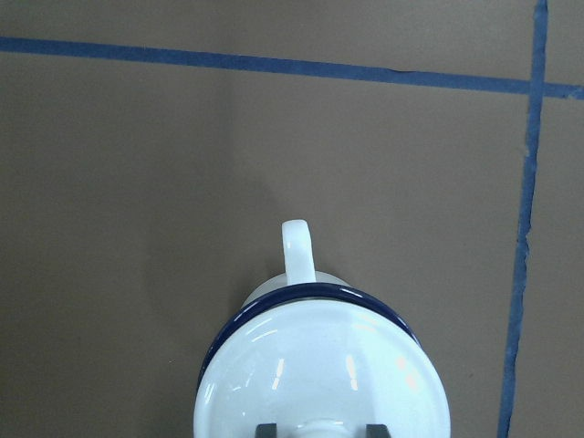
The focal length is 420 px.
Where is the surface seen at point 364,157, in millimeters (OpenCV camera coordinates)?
(49, -44, 291)

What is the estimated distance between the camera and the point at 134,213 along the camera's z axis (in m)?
0.287

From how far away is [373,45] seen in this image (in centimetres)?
28.9

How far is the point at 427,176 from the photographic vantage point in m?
0.292

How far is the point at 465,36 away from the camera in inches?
11.43

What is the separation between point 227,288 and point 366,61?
0.181 metres

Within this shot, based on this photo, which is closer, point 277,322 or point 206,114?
point 277,322

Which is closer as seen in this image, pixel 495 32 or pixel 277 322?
pixel 277 322

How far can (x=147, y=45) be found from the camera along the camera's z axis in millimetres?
285

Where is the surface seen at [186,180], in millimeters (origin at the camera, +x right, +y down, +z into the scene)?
(-72, -28, 288)

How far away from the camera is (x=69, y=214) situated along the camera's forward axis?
0.286 m

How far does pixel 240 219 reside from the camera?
0.949ft

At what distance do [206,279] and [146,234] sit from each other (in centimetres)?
5.1

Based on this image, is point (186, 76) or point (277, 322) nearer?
point (277, 322)

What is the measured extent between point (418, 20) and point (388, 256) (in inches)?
6.41

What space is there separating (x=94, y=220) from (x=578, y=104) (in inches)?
13.48

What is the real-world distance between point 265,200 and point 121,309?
0.122 m

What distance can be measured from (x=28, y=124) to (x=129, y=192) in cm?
8.1

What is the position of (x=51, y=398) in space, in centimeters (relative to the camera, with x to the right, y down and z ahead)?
(-16.4, 12.0, 28.7)

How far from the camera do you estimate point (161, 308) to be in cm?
28.9

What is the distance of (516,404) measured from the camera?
0.974 feet
